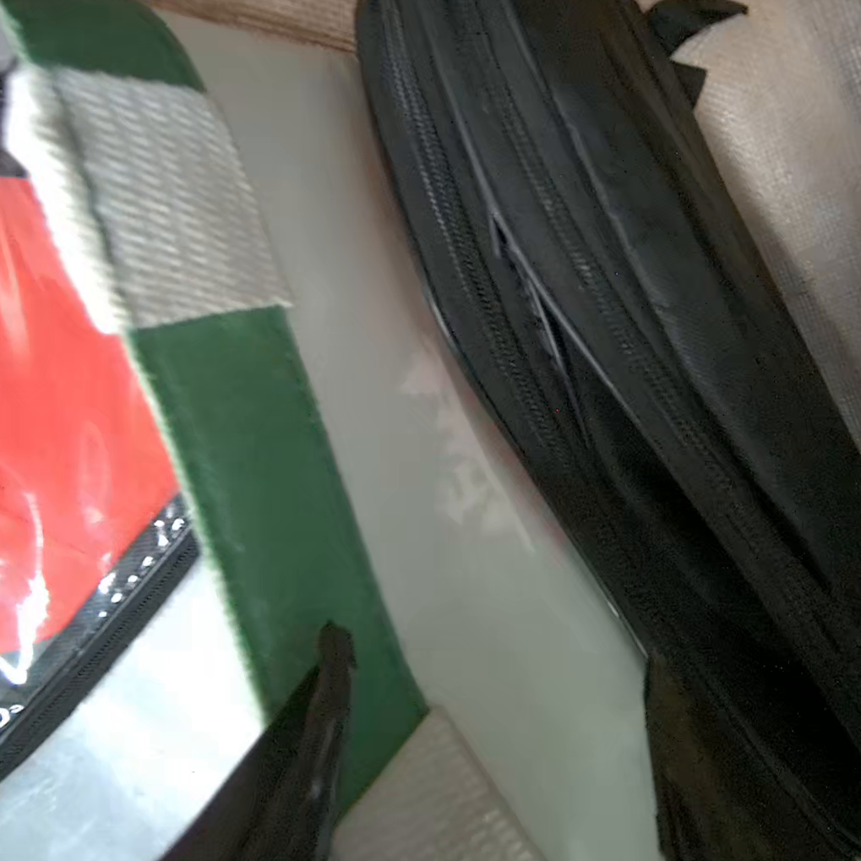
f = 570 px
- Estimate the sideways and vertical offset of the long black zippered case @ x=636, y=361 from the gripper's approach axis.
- right 30mm, up 31mm
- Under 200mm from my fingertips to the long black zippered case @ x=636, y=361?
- yes
